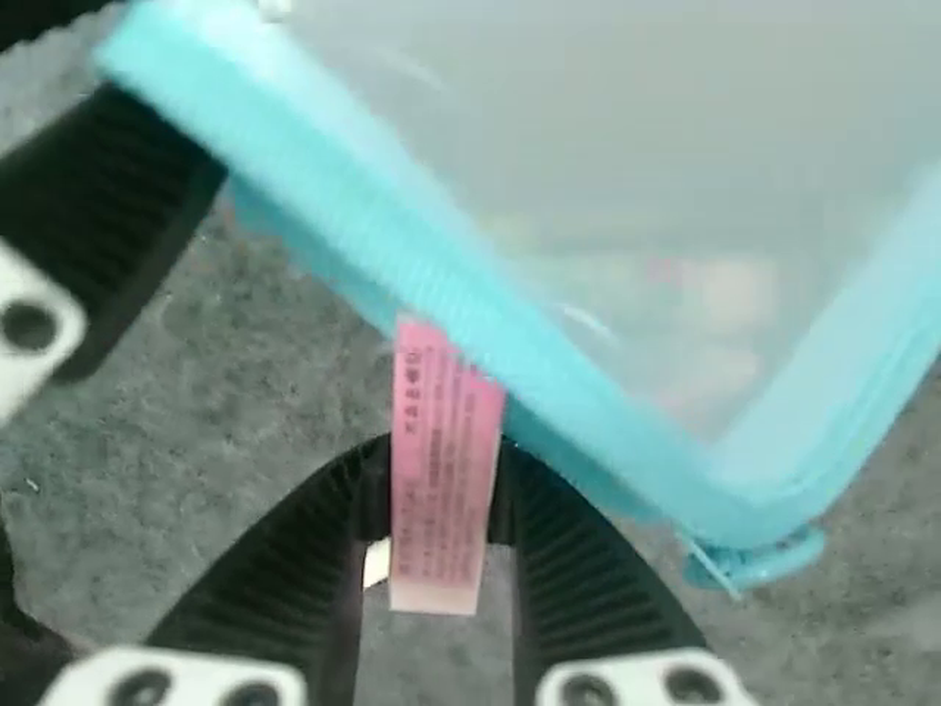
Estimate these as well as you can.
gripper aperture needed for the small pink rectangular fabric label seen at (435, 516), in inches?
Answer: Approx. 0.7 inches.
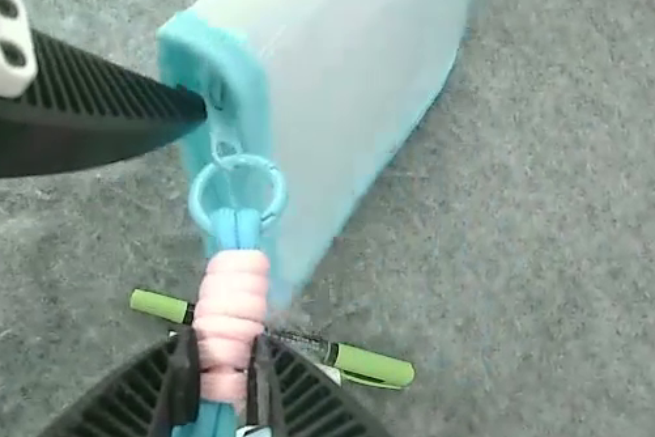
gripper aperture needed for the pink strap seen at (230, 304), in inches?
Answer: Approx. 0.6 inches.
